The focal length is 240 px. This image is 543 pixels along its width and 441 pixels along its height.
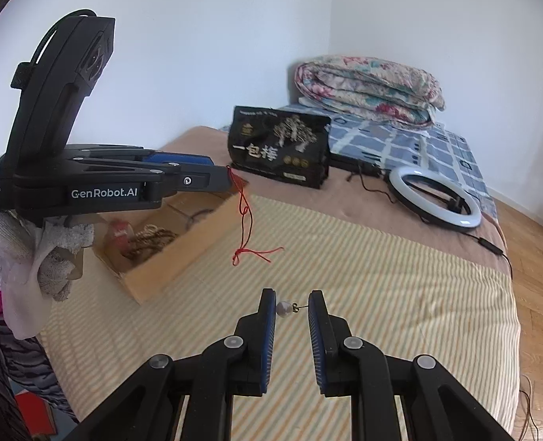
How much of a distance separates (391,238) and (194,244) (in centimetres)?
31.8

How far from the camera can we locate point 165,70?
23.33 inches

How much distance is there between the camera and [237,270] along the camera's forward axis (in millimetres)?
337

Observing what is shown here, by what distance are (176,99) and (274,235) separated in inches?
23.61

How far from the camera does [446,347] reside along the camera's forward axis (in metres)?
0.222

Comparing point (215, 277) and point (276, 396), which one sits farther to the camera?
point (215, 277)

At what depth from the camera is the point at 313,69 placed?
3.379 feet

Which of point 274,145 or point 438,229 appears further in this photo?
point 274,145

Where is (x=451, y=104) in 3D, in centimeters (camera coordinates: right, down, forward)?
(109.6, -74.8, 107.3)

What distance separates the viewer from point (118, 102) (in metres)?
0.518

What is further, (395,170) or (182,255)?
(395,170)

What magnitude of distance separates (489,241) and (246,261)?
1.697 ft

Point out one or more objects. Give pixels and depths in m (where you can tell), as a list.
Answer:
- small pearl earring (285, 308)
- cardboard box (176, 250): 0.301 m

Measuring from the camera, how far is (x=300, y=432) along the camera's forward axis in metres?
0.170

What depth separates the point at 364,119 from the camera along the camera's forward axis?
1.055m

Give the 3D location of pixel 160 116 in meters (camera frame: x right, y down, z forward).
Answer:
(-0.351, -0.329, 0.661)

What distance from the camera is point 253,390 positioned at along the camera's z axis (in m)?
0.060

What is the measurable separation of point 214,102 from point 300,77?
0.524 metres
